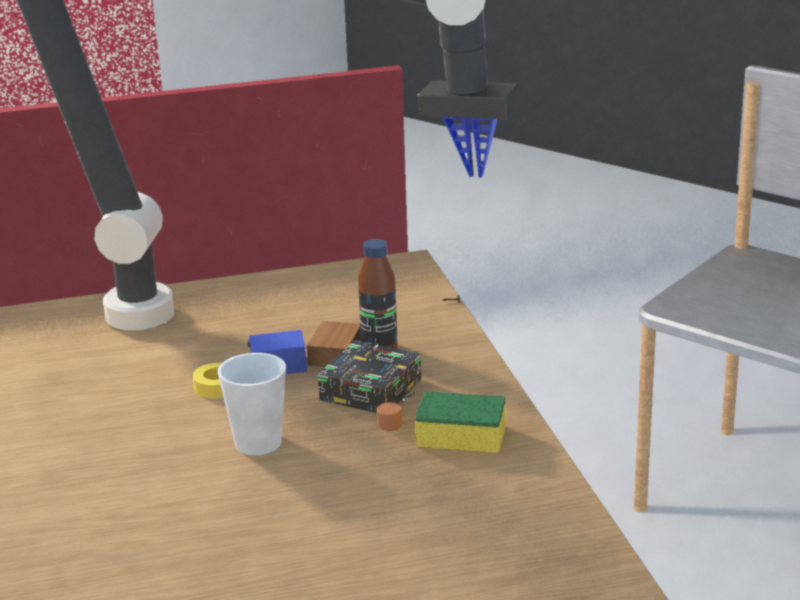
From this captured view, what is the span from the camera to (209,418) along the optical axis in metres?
1.733

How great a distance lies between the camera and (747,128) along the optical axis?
2.947m

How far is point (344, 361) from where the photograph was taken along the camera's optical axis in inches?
69.77

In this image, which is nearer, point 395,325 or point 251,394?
point 251,394

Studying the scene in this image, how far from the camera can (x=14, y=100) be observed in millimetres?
3149

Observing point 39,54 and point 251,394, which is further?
point 39,54

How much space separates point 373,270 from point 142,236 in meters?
0.316

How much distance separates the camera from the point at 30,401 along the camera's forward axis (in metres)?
1.785

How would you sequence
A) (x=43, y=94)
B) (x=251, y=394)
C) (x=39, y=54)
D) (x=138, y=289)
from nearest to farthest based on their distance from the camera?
(x=251, y=394), (x=39, y=54), (x=138, y=289), (x=43, y=94)

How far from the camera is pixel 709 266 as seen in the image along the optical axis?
298.7 centimetres

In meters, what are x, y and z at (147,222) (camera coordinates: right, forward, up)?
(-0.332, 1.900, 0.102)

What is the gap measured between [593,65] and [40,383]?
3.210m

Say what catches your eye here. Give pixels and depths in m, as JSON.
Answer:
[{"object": "block", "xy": [282, 348], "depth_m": 1.809}, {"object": "box", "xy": [369, 376], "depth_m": 1.736}]

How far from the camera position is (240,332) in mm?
1934

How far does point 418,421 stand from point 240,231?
708 mm

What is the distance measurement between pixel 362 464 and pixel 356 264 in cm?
54.5

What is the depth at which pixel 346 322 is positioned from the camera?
195.1 cm

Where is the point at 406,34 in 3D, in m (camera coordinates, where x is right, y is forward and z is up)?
(0.023, 5.179, 0.950)
